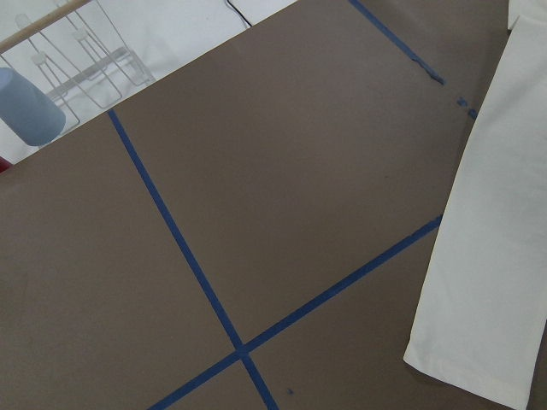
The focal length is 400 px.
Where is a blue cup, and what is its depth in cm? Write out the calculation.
Pixel: (29, 113)
Edges: (7, 124), (39, 90)
Size in pixels = √((39 - 7)² + (124 - 90)²) = 47 px
True size ≈ 7.0 cm
Distance = focal length · true size / size in pixels = 400 · 7.0 / 47 = 59.6 cm
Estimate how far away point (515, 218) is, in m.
0.452
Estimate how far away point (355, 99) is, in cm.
54.1
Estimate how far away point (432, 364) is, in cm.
40.7
